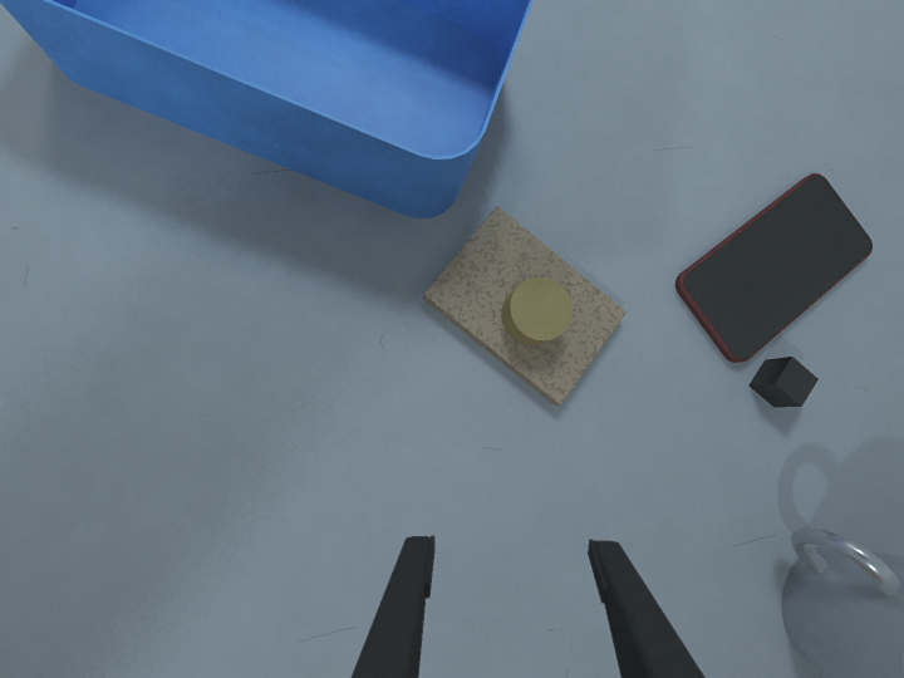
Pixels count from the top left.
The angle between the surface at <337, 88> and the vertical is 90 degrees.
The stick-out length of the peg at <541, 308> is 20 millimetres.
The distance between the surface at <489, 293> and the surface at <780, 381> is 192 millimetres.
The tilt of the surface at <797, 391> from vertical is 90 degrees.
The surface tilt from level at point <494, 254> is 0 degrees.
